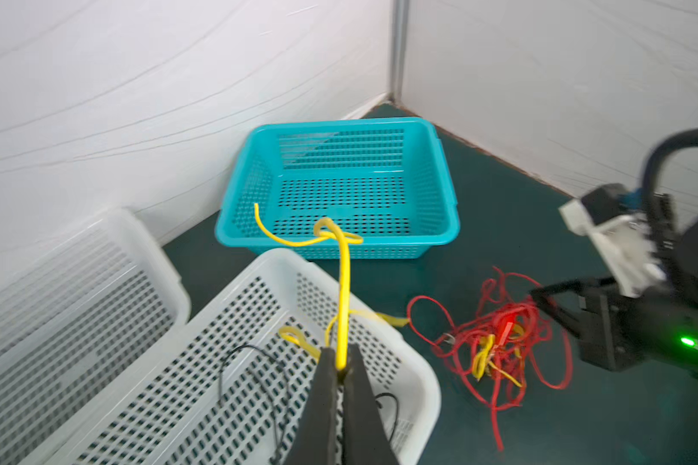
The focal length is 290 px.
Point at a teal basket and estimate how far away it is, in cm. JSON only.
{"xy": [396, 241], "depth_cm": 39.0}
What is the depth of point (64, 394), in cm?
40.2
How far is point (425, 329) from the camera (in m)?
0.417
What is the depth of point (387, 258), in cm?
48.0
